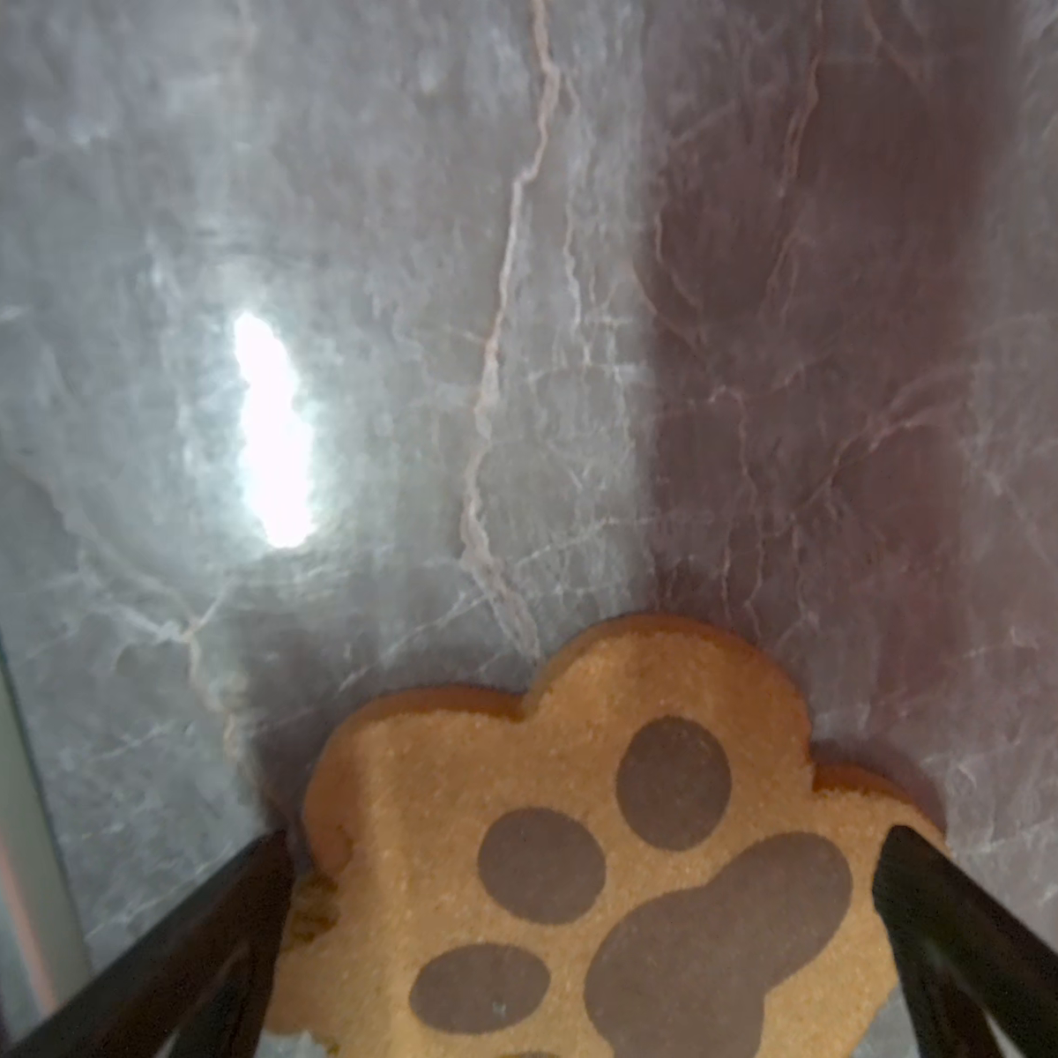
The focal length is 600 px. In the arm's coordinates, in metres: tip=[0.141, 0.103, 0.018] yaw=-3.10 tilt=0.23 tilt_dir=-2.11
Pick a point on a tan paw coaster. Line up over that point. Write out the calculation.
Tan paw coaster: pixel (592, 853)
Spot straight below the gripper: (573, 830)
Error right in the image ≈ 0.004 m
Error up in the image ≈ -0.005 m
Image right, in the arm's axes = (cos(yaw), sin(yaw)) = (cos(-3.10), sin(-3.10)) = (-0.999, -0.042)
Image up, in the arm's axes = (-sin(yaw), cos(yaw)) = (0.042, -0.999)
Move = error right × image right + error up × image up = 0.004 × (-0.999, -0.042) + (-0.005) × (0.042, -0.999) = (-0.004, 0.005) m
New position = tip + move = (0.141, 0.103) + (-0.004, 0.005) = (0.137, 0.108) m
Length of the move = √((-0.004)² + 0.005²) = 0.006 m
Lined up before the move (within 0.02 m)? 0.006 < 0.02, so yes
